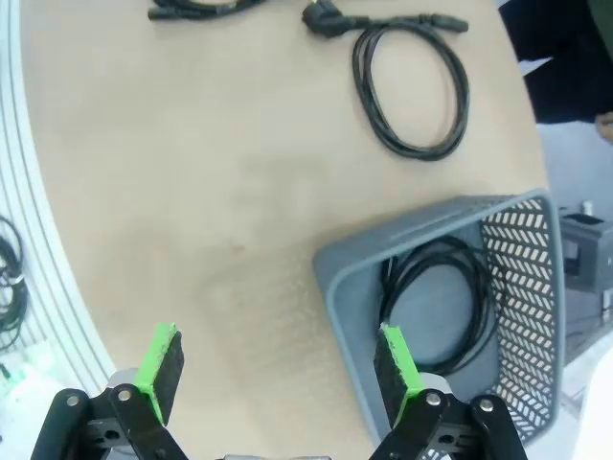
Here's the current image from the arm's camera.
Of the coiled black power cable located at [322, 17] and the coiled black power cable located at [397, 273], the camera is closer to the coiled black power cable located at [322, 17].
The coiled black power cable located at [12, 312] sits 0.44 m from the camera.
